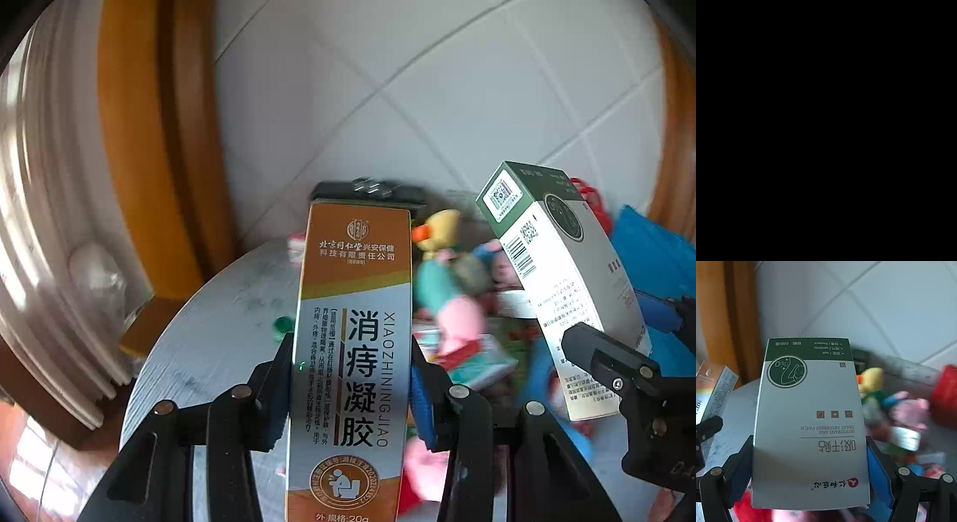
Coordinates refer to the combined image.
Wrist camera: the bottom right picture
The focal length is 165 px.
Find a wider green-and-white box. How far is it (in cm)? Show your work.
Location: (809, 425)
Edge pixels: (754, 425), (863, 422)
Span in the image = √((863 − 754)² + (425 − 422)²) = 109 px
Physical span ≈ 7.3 cm
Depth = focal length × physical span ÷ span in the image = 165 × 7.3 ÷ 109 = 11.1 cm
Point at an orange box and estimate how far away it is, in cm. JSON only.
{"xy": [707, 396], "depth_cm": 14.6}
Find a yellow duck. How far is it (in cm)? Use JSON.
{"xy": [872, 378], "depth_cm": 50.5}
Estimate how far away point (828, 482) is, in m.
0.090
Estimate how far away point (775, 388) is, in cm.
11.7
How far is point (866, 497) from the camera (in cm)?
8.5
